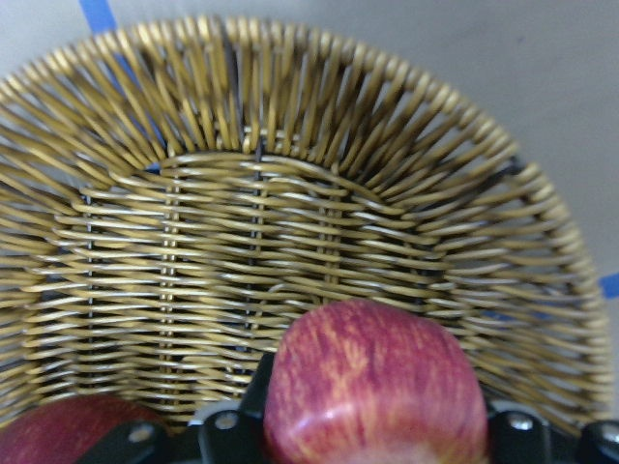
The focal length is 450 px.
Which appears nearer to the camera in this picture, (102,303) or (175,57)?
(175,57)

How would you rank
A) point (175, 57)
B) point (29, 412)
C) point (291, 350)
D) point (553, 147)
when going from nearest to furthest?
point (291, 350) < point (175, 57) < point (29, 412) < point (553, 147)

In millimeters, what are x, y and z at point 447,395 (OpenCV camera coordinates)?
(31, 39, 105)

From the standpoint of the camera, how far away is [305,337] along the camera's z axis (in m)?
0.12

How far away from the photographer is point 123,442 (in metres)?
0.10

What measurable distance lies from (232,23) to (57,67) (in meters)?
0.06

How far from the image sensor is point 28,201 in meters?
0.18

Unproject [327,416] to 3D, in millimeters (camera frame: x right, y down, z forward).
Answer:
(3, 42, 101)

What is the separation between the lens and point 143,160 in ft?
0.61

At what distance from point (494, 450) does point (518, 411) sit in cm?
1.8

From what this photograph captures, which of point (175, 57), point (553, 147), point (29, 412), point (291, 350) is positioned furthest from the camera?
point (553, 147)

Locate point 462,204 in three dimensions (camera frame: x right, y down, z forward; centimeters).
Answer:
(5.8, -1.0, 17.4)

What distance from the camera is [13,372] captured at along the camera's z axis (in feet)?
0.64

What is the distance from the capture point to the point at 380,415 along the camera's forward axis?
9.9 centimetres

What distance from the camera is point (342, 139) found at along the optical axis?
17.5cm

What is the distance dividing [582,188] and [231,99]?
0.15 m

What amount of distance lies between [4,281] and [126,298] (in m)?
0.05

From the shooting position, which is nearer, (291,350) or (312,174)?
(291,350)

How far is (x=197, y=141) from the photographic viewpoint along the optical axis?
7.13 inches

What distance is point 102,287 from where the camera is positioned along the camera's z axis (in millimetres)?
196

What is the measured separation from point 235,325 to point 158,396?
48 millimetres

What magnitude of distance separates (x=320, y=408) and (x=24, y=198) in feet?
0.51
